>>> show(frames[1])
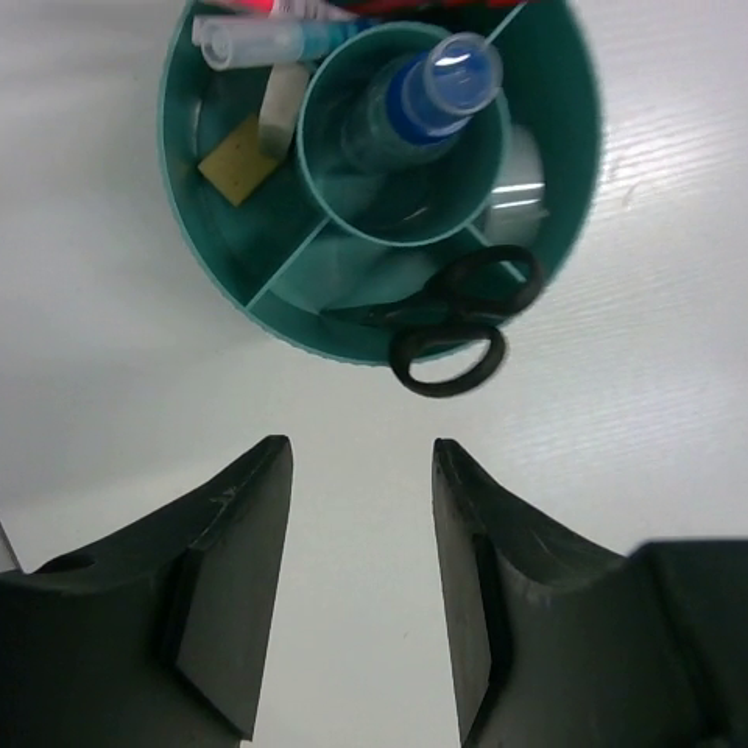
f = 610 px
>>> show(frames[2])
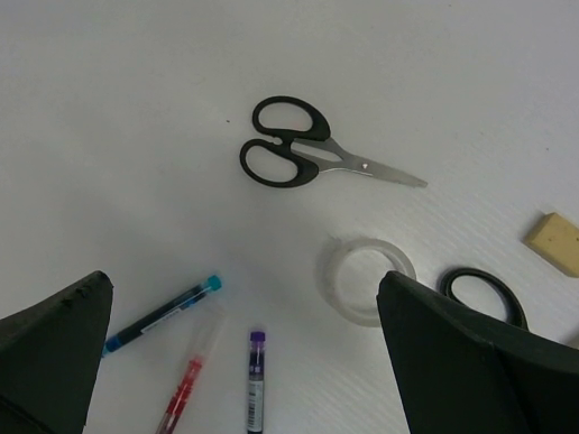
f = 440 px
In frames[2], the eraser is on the right.
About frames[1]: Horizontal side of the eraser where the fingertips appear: right
